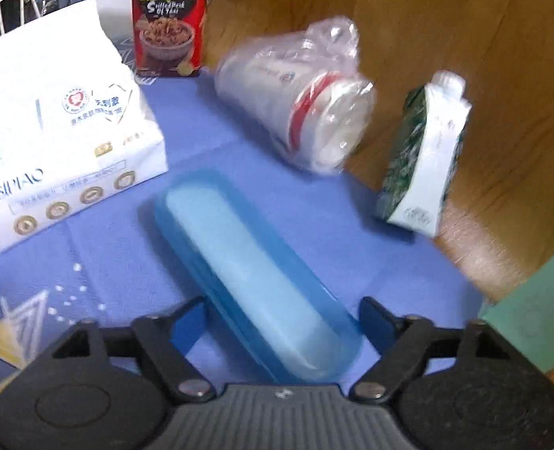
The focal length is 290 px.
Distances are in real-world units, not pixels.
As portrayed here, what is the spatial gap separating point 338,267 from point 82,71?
21.8cm

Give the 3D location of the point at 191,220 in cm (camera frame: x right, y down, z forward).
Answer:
(-4.6, -0.3, 15.6)

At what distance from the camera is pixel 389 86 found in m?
0.245

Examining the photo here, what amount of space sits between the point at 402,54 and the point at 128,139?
0.793 feet

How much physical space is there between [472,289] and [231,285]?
0.197m

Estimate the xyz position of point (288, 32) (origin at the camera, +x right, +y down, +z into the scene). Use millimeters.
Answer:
(13, -233, 304)

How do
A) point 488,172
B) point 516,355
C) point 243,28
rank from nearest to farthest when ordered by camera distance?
point 516,355 < point 488,172 < point 243,28

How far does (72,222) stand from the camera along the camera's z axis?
0.168 m

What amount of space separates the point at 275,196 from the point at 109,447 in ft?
0.654

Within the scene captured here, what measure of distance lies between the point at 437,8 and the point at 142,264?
30.2 cm

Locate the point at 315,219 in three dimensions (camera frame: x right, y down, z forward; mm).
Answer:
(28, -4, 216)

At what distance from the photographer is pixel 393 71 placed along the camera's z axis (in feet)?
0.786

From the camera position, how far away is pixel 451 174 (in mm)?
196

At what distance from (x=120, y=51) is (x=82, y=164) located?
333mm

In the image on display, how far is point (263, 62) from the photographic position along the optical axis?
0.779 feet

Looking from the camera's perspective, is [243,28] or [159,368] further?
[243,28]

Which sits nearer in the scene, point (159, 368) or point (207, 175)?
point (159, 368)

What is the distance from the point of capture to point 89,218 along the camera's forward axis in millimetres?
174

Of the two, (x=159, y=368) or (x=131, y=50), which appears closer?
(x=159, y=368)

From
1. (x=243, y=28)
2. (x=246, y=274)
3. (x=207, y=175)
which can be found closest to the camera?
(x=246, y=274)

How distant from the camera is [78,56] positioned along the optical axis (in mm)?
145

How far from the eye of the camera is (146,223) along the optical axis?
7.16 inches

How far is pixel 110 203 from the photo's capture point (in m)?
0.185
